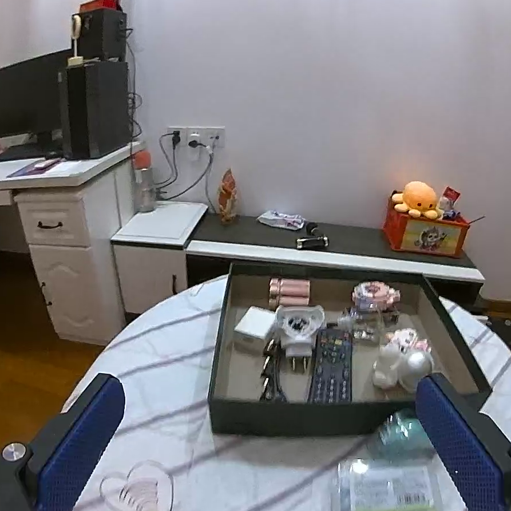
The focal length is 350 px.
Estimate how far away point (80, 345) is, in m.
1.342
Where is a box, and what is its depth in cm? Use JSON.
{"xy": [235, 407], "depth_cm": 28.5}
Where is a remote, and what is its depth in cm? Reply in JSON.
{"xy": [331, 381], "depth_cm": 35.1}
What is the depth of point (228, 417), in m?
0.293
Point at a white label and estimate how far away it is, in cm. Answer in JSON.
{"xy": [397, 490], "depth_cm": 23.3}
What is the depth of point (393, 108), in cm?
128.9
